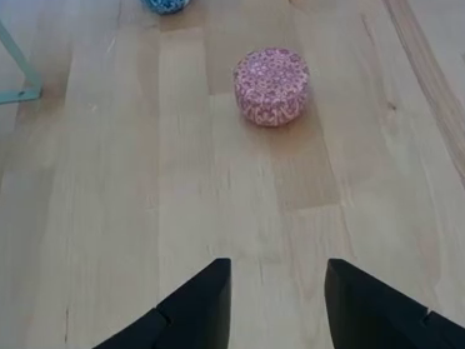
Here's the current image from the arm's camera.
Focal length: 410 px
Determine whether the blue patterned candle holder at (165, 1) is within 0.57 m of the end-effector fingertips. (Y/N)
Y
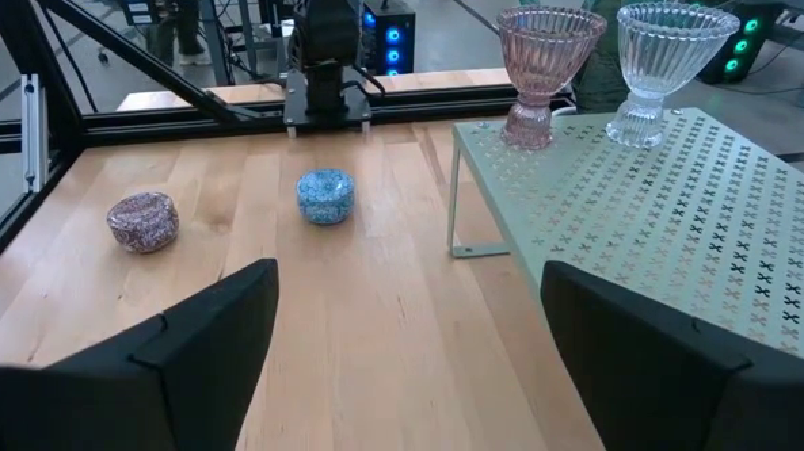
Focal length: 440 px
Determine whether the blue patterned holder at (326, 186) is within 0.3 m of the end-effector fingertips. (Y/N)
N
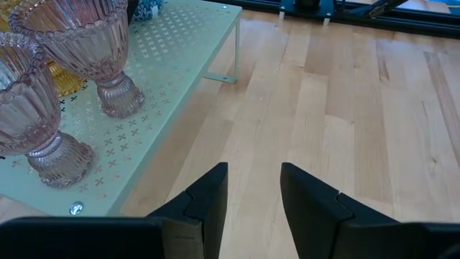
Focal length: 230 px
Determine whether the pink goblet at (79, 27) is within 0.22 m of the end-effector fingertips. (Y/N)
Y
